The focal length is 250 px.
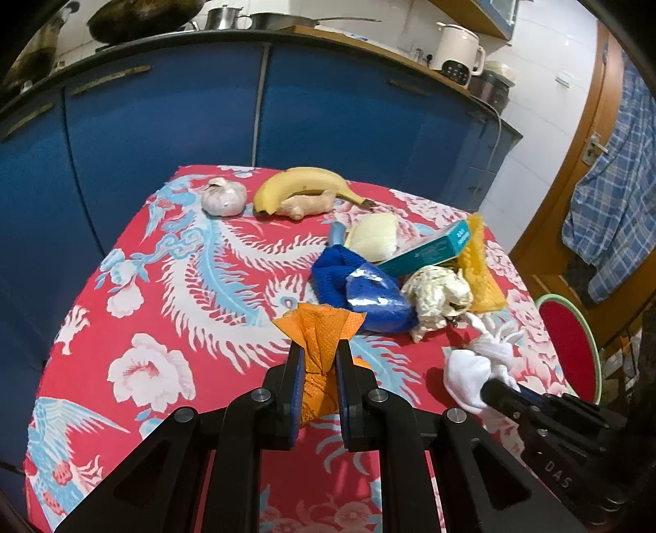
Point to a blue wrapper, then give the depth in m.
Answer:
(361,287), 0.196 m

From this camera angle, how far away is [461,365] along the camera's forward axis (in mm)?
154

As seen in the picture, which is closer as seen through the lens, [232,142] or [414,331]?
[414,331]

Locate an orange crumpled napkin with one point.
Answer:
(318,328)

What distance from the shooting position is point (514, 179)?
0.959 m

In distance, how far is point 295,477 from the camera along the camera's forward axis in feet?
0.389

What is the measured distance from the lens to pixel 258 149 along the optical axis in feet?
1.529

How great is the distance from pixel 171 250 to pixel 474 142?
1044mm

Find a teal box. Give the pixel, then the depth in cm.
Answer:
[431,248], 18.6 cm

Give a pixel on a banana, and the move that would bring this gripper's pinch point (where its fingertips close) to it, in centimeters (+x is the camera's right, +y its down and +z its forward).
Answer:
(308, 183), offset (-1.9, -16.4, 18.9)

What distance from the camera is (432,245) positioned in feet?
0.607

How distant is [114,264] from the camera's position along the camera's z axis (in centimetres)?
19.6

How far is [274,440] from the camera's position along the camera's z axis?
0.065 metres

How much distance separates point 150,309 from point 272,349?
111 millimetres

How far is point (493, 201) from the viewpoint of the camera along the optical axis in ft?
3.669

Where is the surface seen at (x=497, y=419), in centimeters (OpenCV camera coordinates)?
(13.4, 10.6, 13.7)

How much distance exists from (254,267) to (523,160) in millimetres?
1395

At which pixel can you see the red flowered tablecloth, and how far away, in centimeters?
(164, 287), 19.4 centimeters

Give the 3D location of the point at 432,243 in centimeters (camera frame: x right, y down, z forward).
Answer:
(8.6, -2.9, 18.4)

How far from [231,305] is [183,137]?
1.239 feet

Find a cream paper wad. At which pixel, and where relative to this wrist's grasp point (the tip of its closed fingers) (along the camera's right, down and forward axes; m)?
[437, 295], offset (0.081, -0.024, 0.036)

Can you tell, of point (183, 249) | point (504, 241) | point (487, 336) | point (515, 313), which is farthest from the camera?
point (504, 241)
